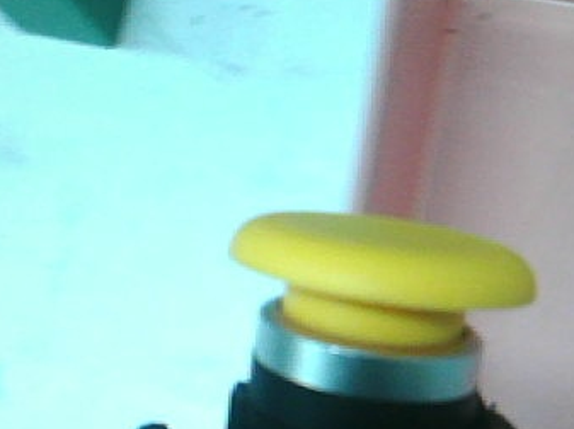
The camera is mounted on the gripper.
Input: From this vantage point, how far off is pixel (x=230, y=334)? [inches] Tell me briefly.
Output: Looking through the camera, pixel (x=230, y=334) is about 13.1 in away.
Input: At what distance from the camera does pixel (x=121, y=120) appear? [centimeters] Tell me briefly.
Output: The camera is separated from pixel (x=121, y=120) by 36.5 cm.
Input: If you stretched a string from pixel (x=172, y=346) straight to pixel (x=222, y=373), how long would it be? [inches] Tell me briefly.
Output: The vector from pixel (x=172, y=346) to pixel (x=222, y=373) has a length of 0.9 in.
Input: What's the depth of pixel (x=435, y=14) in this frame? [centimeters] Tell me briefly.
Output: In camera coordinates, pixel (x=435, y=14) has a depth of 30.6 cm.
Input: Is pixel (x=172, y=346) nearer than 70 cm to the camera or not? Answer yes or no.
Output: Yes
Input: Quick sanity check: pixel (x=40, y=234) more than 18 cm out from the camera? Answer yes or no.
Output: Yes
